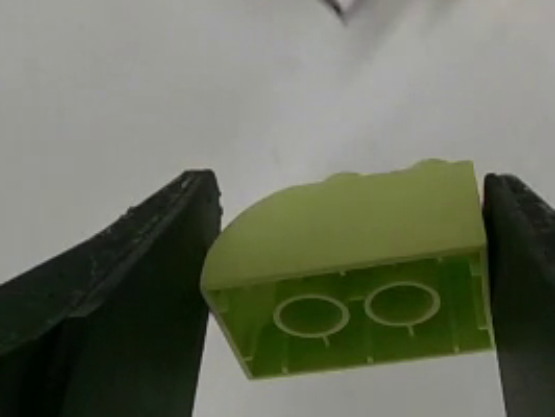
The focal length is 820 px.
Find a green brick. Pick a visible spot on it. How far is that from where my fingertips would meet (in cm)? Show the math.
Where the fingertips would meet: pixel (347, 190), depth: about 14.9 cm
Green brick: pixel (343, 272), depth: about 14.0 cm
Forward = object depth - fingertip depth = 14.0 - 14.9 = -0.9 cm
Right of the fingertips: about 0.0 cm
Down from the fingertips: about 1.3 cm
Distance = sqrt(forward^2 + right^2 + down^2) = sqrt((-0.9)^2 + 0.0^2 + 1.3^2) = 1.6 cm
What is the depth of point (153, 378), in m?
0.11
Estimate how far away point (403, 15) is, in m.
0.27
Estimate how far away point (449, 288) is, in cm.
14.0
